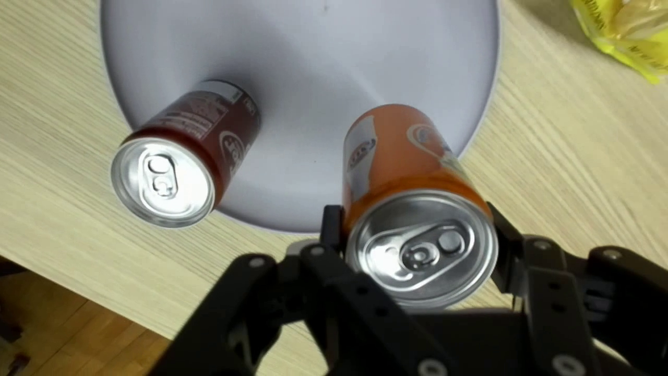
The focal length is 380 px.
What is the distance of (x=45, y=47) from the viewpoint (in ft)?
0.874

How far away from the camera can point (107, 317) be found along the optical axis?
146.4 cm

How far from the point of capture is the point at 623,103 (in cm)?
28.3

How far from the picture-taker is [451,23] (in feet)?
0.828

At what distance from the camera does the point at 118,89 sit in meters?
0.266

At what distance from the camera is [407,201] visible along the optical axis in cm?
13.4

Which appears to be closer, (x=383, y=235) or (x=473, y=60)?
(x=383, y=235)

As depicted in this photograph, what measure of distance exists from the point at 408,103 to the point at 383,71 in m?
0.030

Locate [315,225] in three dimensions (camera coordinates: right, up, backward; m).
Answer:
(-0.018, -0.035, -0.322)

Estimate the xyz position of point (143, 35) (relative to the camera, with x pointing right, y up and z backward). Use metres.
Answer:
(-0.131, 0.099, -0.256)

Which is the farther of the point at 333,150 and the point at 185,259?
the point at 185,259

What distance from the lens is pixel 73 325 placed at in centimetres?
148.0

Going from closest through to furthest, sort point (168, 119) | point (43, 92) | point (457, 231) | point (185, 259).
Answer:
point (457, 231), point (168, 119), point (43, 92), point (185, 259)

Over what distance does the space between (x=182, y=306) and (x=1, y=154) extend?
0.204 meters

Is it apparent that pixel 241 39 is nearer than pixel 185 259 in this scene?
Yes

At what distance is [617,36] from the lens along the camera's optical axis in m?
0.225

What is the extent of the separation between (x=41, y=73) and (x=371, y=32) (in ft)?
0.783

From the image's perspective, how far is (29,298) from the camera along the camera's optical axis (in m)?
1.411

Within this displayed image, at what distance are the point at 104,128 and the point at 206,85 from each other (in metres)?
0.103

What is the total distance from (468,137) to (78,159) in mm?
308

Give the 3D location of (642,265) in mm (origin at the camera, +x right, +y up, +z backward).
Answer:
(89, -24, -111)

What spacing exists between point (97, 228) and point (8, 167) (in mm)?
82

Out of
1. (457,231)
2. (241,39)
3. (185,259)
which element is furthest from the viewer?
(185,259)
